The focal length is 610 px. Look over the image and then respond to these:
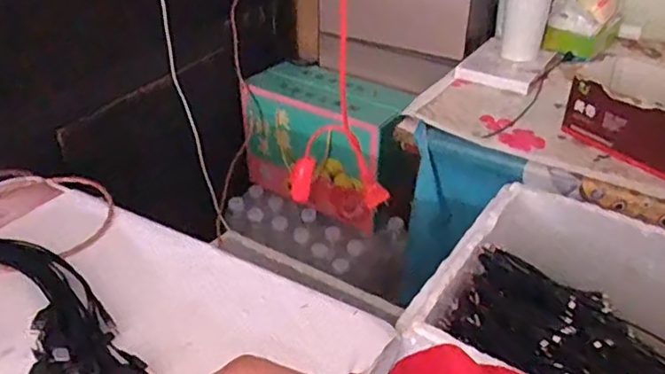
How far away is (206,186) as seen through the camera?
1135mm

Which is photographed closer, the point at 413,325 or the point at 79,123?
the point at 413,325

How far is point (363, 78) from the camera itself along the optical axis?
46.27 inches

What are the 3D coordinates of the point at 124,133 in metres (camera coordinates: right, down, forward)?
(-0.342, -0.088, 0.996)

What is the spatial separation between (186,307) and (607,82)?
685 mm

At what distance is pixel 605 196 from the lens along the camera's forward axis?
79.0cm

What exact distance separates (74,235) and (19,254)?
6.2cm

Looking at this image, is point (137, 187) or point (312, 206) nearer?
point (137, 187)

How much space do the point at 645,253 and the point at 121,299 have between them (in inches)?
25.04

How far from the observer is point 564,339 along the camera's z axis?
656 mm

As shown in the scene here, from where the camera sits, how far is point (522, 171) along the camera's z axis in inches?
33.01

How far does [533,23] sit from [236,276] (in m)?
0.697

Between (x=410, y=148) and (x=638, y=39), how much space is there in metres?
0.595

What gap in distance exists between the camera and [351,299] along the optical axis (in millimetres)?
1068

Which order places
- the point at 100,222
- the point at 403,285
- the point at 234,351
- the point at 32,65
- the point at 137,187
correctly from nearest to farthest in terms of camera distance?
the point at 234,351, the point at 100,222, the point at 32,65, the point at 137,187, the point at 403,285

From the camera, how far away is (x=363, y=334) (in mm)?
594

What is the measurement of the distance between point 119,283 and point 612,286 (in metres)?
0.628

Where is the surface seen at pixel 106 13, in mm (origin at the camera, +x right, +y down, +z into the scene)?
(-340, -261, 914)

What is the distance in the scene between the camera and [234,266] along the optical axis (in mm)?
676

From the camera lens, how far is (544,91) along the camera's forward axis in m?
0.998

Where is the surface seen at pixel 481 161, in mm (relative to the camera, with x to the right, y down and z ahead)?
(211, -36, 861)

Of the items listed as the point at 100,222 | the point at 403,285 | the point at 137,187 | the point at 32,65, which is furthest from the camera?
the point at 403,285

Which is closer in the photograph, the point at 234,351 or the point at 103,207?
the point at 234,351
